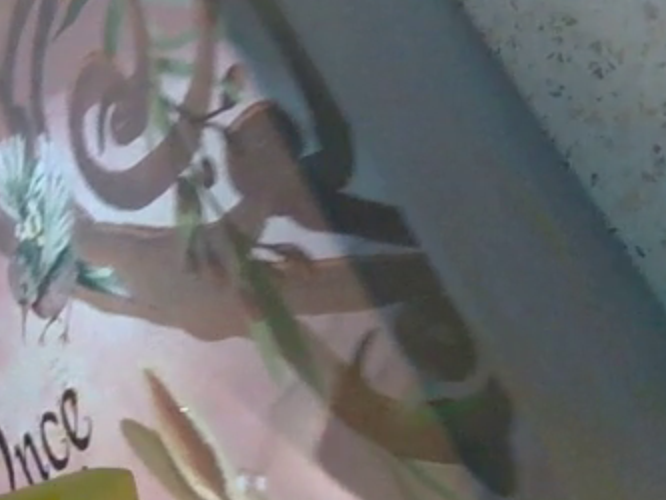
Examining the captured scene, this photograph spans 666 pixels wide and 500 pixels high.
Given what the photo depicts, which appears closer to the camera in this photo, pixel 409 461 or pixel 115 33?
pixel 409 461

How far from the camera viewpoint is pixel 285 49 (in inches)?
4.46

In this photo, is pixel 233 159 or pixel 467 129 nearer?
pixel 233 159

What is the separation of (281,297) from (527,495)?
4.0 centimetres

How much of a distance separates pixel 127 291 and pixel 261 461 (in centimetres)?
3.5

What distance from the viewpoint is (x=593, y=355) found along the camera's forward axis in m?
0.124

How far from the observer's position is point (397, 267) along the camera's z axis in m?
0.103

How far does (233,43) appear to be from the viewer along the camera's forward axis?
0.351 ft

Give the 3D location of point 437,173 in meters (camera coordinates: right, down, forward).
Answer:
(0.017, -0.012, 0.124)

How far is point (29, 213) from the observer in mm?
142

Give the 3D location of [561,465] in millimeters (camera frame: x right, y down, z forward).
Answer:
(30, 28, 101)

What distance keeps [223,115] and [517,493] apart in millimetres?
62

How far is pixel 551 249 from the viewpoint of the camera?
136 mm

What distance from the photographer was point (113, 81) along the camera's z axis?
0.401ft

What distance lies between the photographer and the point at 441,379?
9.6 centimetres

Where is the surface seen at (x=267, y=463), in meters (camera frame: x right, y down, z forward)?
(-0.009, 0.029, 0.111)

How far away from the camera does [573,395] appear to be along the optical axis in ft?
0.370

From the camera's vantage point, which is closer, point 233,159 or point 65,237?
point 233,159

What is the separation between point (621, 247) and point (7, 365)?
0.401 ft

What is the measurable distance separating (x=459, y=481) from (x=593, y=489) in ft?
0.078

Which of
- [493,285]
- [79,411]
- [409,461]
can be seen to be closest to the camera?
[409,461]

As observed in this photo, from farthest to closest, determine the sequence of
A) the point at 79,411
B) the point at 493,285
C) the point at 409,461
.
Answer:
1. the point at 79,411
2. the point at 493,285
3. the point at 409,461

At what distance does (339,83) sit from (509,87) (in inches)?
2.49
